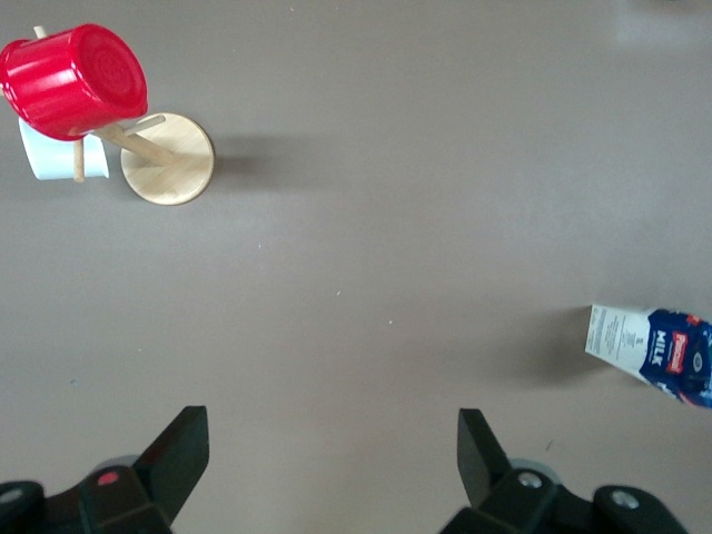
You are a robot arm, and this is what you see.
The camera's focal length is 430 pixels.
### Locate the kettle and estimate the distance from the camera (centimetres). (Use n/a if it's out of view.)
n/a

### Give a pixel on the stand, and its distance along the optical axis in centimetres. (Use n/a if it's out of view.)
(167,160), 58.2 centimetres

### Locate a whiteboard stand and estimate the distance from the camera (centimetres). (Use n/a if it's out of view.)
n/a

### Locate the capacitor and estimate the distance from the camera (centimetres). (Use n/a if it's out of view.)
n/a

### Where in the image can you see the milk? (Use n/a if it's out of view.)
(651,355)

